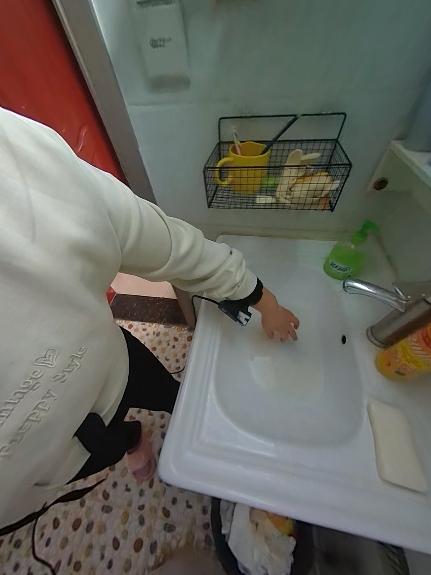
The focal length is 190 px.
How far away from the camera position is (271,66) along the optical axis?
361mm

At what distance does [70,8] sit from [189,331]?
4.206ft

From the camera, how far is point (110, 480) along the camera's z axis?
926 millimetres

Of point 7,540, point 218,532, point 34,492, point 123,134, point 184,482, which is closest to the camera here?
point 34,492

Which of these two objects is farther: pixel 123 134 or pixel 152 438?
pixel 152 438

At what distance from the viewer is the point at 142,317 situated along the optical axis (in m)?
1.442

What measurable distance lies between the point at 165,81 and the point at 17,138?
1.345 feet

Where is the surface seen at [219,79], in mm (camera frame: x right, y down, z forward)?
(10, -519, 477)

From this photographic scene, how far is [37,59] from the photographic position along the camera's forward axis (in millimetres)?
394

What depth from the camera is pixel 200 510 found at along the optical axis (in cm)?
83.7

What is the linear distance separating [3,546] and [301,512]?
1.409 metres

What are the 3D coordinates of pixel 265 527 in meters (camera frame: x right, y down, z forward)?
(0.143, 0.676, 0.549)

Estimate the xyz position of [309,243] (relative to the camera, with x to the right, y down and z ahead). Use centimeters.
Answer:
(29.4, -13.8, 60.3)

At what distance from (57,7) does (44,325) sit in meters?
0.566

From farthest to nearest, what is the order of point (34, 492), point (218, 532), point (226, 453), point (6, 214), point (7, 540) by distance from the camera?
point (7, 540), point (218, 532), point (226, 453), point (34, 492), point (6, 214)

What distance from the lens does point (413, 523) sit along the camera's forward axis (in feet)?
0.873

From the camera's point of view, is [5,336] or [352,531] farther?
[352,531]

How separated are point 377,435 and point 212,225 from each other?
636 millimetres

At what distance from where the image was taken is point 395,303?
34.9 centimetres

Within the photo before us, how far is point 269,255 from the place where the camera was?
0.629m

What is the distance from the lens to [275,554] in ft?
1.656

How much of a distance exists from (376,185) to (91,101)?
690 mm
